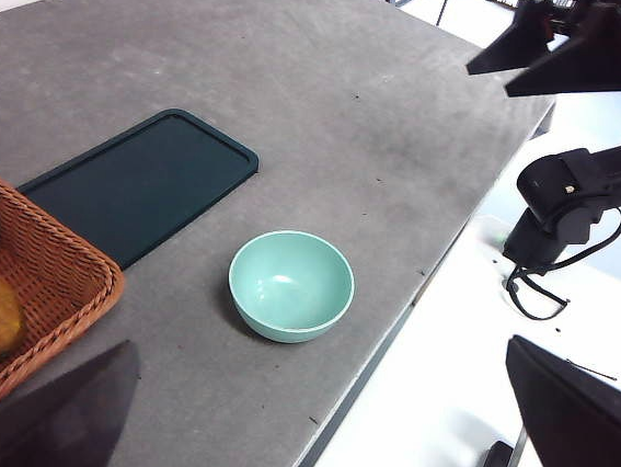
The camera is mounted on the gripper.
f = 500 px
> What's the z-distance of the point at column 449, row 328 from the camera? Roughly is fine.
~21 inches.
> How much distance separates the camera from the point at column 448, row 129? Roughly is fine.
~31 inches.
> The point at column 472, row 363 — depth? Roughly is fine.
~20 inches.
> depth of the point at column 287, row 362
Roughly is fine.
~19 inches.
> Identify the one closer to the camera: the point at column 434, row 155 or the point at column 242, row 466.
The point at column 242, row 466.
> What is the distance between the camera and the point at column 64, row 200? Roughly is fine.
~22 inches.
